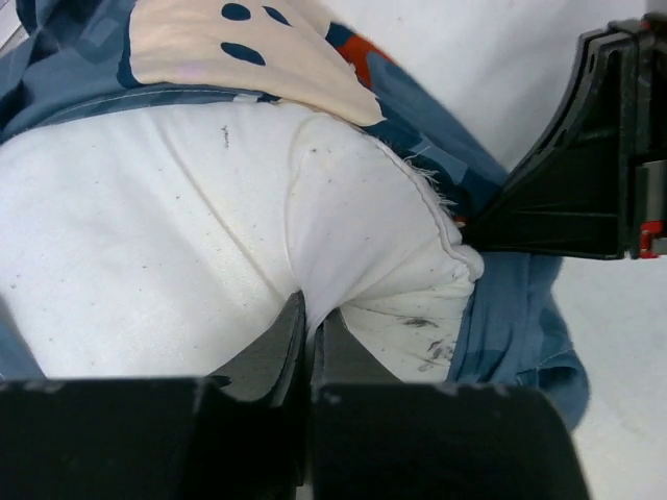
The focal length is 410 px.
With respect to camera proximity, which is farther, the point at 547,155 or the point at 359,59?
the point at 359,59

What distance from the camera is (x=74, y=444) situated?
30 millimetres

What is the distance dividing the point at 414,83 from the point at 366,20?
2.55 inches

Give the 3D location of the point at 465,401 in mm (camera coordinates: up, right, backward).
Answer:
(-12, 11, -32)

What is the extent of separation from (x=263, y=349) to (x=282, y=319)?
23 millimetres

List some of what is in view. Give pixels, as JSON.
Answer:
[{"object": "pillow", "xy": [156, 250]}]

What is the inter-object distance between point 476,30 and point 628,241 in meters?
0.209

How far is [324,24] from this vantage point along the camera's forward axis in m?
0.315

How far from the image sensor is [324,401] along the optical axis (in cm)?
3.2

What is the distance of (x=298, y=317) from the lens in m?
0.118

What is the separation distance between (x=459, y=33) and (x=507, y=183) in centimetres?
16.7

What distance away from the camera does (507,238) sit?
0.224 metres

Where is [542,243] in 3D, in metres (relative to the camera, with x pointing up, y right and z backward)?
(0.006, 0.113, -0.218)

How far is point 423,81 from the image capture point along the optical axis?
324 millimetres

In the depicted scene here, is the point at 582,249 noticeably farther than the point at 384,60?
No

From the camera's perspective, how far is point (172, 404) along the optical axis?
0.105 feet

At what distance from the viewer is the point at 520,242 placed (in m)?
0.222

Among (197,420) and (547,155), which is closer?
(197,420)
